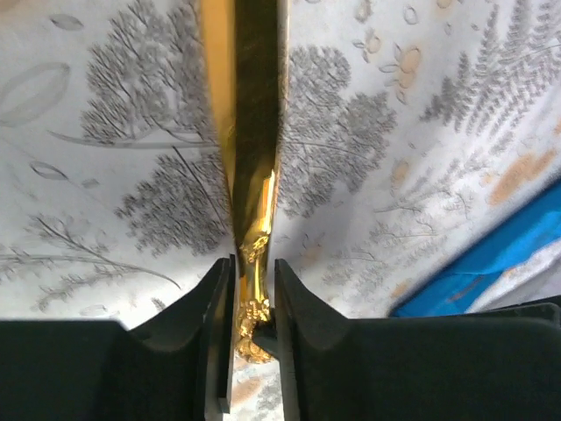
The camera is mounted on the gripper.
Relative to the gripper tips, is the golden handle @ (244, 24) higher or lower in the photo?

higher

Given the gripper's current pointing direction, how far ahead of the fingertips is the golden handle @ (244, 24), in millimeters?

24 millimeters

